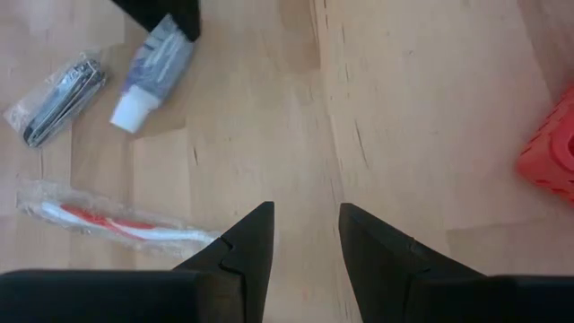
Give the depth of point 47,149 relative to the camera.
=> That's 8.4 inches.
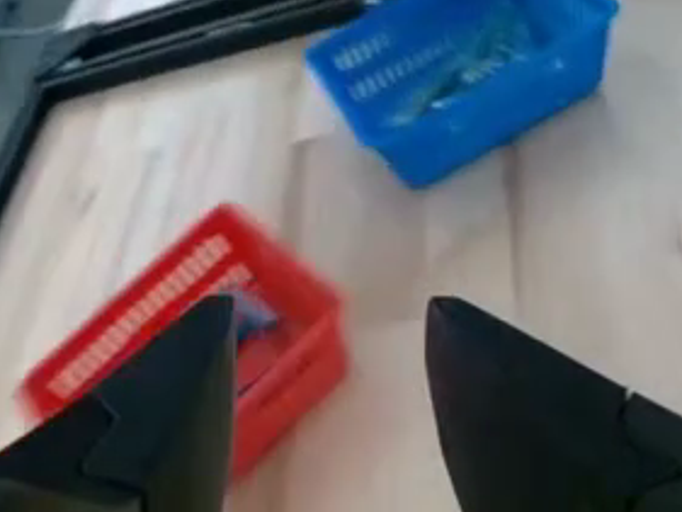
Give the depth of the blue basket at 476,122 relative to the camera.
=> That's 16.9 inches.
